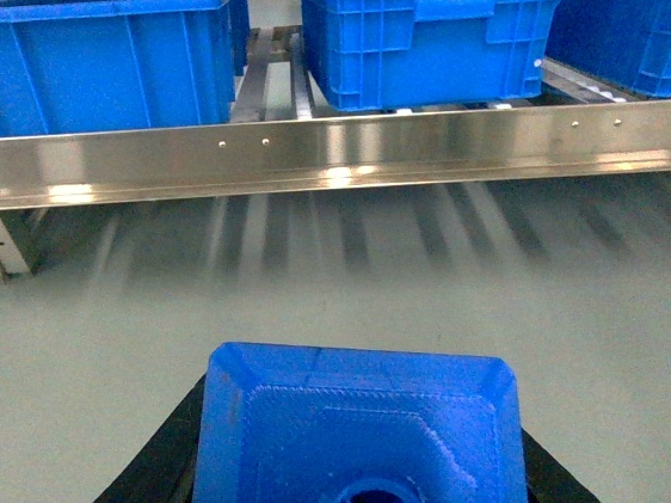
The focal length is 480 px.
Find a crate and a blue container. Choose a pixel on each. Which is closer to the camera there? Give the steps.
Crate: pixel (139, 57), depth ≈ 59.4 cm
Blue container: pixel (327, 445), depth ≈ 6.3 cm
Comparison: 6.3 < 59.4
Answer: blue container
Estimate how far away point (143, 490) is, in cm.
6.3
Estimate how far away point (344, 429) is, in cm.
6.3
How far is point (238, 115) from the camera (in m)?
0.68
